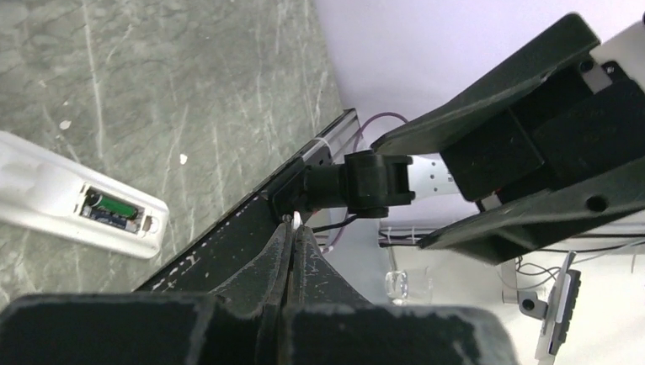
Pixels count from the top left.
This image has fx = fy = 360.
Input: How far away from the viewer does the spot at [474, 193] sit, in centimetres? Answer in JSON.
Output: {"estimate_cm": 22.6}
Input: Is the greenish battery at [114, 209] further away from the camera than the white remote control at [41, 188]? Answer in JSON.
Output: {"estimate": true}
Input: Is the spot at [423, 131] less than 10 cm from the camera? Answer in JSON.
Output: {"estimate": false}
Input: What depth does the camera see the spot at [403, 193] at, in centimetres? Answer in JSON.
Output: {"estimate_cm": 46.5}
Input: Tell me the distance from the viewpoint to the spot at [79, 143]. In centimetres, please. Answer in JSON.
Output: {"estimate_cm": 25.5}
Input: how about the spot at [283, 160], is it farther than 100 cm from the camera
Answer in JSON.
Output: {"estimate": false}
